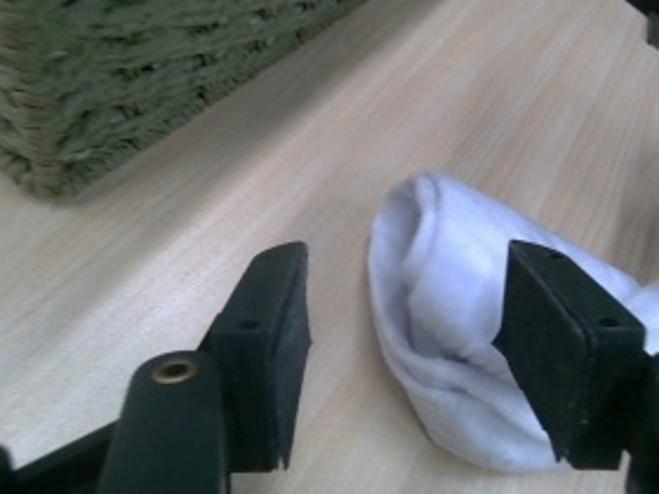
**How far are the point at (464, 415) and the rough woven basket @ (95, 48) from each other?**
12.5cm

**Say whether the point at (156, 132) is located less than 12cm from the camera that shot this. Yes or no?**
no

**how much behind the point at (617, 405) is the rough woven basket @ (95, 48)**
4.6cm

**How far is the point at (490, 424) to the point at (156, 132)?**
12.7cm

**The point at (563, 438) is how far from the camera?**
7.5cm

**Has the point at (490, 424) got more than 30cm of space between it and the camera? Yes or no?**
no

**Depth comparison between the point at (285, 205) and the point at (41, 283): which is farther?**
the point at (285, 205)

